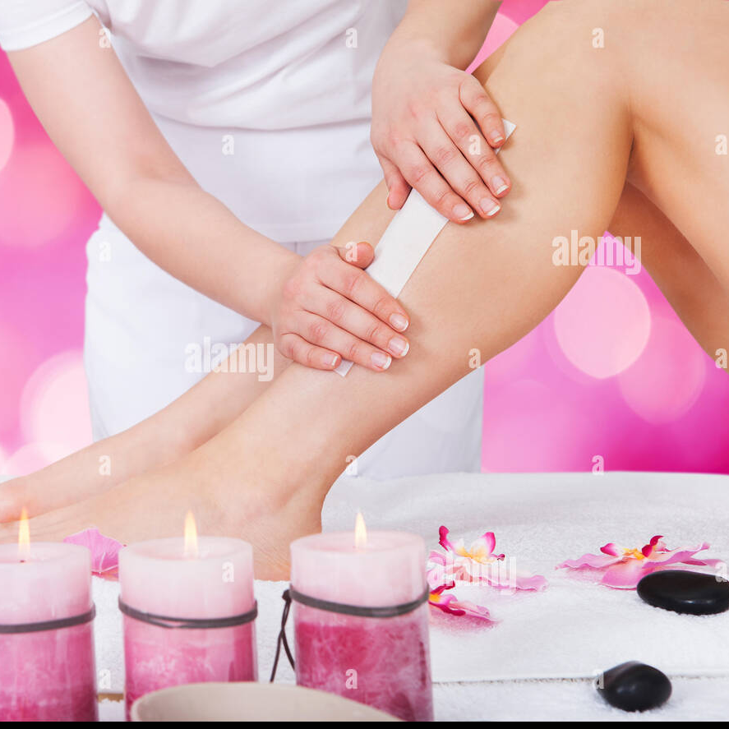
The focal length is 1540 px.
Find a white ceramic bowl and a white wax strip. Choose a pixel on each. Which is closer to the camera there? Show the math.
White ceramic bowl: at (250, 703), depth ≈ 72.1 cm
White wax strip: at (407, 245), depth ≈ 102.6 cm
Depths: 72.1 < 102.6
Answer: white ceramic bowl
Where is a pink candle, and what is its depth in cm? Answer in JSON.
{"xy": [372, 635], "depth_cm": 74.9}
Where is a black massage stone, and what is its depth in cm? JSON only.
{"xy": [685, 592], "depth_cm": 93.9}
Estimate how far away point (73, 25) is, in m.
1.301
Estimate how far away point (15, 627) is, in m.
0.750
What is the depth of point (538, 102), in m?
1.000
